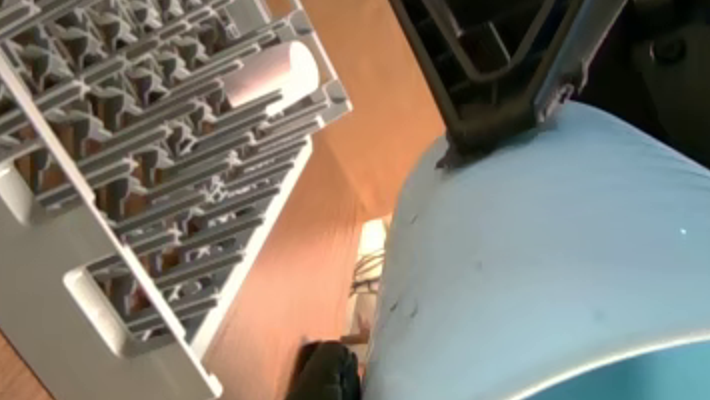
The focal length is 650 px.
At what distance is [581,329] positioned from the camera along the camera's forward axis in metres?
0.059

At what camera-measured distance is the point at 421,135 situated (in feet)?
3.117

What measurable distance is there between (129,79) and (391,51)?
0.427 metres

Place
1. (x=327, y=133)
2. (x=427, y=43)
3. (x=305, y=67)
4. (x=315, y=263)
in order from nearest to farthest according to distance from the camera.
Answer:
(x=427, y=43) → (x=305, y=67) → (x=315, y=263) → (x=327, y=133)

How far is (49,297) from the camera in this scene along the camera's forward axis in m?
0.373

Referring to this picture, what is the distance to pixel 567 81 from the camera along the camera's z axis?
105mm

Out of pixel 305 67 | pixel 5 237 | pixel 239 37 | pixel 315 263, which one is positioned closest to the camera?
pixel 5 237

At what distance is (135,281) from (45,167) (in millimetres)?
78

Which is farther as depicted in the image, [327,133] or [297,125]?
[327,133]

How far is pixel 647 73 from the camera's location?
16.1 cm

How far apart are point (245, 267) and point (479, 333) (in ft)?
1.629

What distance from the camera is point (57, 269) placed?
364 millimetres

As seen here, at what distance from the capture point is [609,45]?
0.166m

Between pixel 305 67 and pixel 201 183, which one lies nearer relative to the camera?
pixel 201 183

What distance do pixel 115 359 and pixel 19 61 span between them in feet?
0.706

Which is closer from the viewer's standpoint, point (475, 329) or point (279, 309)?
point (475, 329)

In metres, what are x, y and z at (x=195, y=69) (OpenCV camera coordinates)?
(-0.160, -0.132, 0.644)

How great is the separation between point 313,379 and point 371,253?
914 millimetres

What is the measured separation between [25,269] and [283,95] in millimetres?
350

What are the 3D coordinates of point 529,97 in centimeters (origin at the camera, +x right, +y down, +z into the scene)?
(2.7, -1.6, 10.2)

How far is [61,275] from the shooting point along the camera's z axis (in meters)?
0.365

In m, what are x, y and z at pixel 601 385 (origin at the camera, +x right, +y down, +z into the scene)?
(0.044, 0.033, 0.119)

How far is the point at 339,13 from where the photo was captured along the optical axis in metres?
0.869
